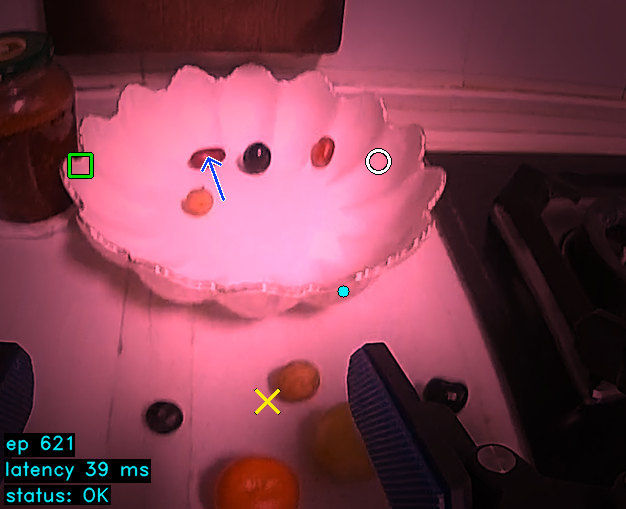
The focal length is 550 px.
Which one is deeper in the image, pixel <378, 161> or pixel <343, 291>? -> pixel <378, 161>
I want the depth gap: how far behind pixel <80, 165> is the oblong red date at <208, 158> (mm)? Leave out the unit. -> 91
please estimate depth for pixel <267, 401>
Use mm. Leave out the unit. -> 331
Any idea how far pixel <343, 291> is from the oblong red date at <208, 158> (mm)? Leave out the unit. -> 209
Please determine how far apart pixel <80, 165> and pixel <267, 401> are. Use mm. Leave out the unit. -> 220
